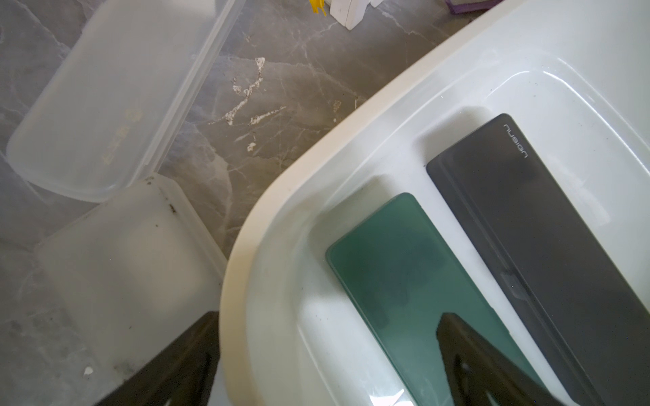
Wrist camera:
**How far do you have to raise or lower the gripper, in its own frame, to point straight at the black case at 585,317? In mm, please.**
down: 49 millimetres

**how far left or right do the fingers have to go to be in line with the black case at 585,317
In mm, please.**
right: 174 millimetres

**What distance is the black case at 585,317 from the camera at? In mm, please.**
152 millimetres

